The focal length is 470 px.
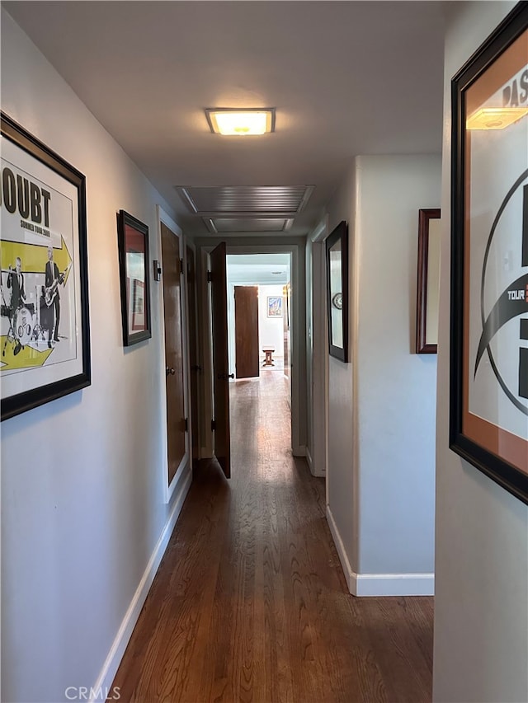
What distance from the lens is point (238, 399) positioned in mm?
7383

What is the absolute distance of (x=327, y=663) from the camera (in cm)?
190

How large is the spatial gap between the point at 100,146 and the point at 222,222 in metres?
1.96

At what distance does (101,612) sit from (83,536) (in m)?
0.37

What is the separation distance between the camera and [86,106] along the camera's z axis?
161 cm

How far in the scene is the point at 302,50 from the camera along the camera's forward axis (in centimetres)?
128

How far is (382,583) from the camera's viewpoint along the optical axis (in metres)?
2.35

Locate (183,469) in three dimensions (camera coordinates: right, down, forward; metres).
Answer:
(-0.61, 0.90, 3.60)

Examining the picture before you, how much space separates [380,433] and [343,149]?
1325 mm

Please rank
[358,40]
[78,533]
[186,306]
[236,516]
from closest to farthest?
[358,40] → [78,533] → [236,516] → [186,306]

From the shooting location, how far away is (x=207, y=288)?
440 centimetres

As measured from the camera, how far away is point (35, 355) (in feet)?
3.91

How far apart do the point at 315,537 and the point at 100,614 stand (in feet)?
5.12

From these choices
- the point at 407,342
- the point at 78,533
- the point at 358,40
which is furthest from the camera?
the point at 407,342

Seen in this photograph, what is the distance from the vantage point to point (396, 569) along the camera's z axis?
2352 mm

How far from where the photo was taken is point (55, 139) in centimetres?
138

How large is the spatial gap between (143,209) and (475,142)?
1.81 metres

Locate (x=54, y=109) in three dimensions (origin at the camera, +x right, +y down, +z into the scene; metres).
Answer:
(-0.61, -0.70, 1.37)

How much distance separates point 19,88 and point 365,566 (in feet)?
7.72

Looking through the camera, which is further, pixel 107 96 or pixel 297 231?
pixel 297 231

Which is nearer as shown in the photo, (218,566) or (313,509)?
(218,566)

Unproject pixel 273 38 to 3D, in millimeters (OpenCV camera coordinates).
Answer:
(24, -809, 1222)

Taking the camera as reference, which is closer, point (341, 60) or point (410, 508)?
point (341, 60)
